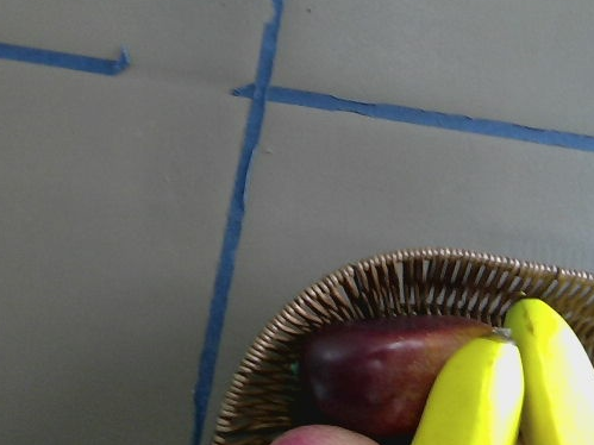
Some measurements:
From the camera, how far is point 252,262? Measure in mm. Leave out the unit.

341

From the camera, how far is point 117,212? Measure in mm. Leave out the unit.

346

From the camera, how far is point 361,227? Measure in mm. Leave out the unit.

340

From the camera, how far is point 108,436? Measure in mm. Leave out the unit.

336

From the camera, how far is point 332,229? Measure in mm. Leave out the unit.

341

From the camera, how far is point 518,130? Measure in mm. Leave out the unit.

341

